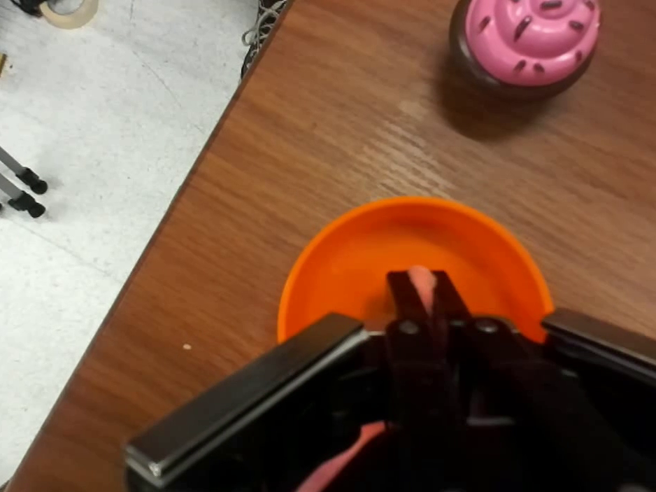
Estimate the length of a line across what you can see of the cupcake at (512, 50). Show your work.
Physical size ≈ 4.7 cm
Endpoints: (450, 50), (595, 50)
Apparent size = 595 - 450 = 145 px
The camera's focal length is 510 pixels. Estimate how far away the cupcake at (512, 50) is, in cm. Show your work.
Depth = focal length · physical size / apparent size = 510 · 4.7 / 145 = 16.5 cm
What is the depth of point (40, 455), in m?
0.196
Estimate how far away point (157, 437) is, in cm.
9.0
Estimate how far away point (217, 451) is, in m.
0.087
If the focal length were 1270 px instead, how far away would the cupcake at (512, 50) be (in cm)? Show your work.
Depth = focal length · physical size / apparent size = 1270 · 4.7 / 145 = 41.2 cm
